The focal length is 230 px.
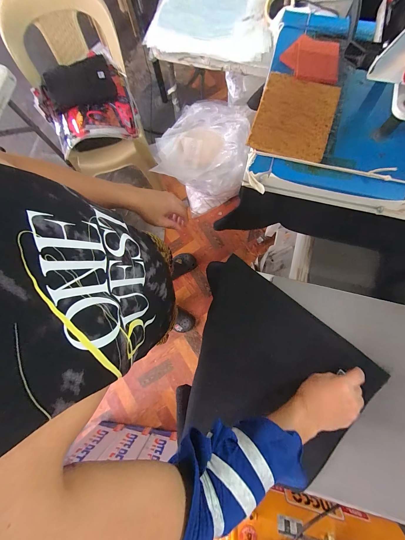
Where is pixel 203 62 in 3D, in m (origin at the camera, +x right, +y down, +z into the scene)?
(0.003, -0.768, 0.837)

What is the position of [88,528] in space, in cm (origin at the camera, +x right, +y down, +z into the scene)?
(-8.9, 20.1, 17.6)

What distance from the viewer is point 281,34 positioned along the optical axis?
0.496 m

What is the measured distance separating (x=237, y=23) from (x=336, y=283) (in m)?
0.991

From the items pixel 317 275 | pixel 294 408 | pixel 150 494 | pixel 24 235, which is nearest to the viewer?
pixel 24 235

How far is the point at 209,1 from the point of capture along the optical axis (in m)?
0.849

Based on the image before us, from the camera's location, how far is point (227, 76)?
4.552ft

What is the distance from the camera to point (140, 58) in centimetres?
190.3

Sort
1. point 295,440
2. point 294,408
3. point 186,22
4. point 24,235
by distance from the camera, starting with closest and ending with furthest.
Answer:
point 24,235
point 295,440
point 294,408
point 186,22

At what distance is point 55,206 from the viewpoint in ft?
0.793

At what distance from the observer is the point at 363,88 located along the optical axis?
44.5 cm

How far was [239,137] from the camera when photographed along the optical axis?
1.107 m

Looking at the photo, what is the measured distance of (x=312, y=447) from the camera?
0.451 meters

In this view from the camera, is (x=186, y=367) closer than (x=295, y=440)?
No

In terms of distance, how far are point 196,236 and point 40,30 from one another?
1150mm

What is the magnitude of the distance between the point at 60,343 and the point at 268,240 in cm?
136.9

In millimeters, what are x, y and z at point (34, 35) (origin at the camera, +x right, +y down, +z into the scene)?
(-707, -988, 954)

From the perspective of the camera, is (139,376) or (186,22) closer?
(186,22)

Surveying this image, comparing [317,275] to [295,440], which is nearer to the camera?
[295,440]

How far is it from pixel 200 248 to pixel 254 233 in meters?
0.363

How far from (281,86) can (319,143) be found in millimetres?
146

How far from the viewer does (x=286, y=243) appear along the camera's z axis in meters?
1.005

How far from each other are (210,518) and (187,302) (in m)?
1.217
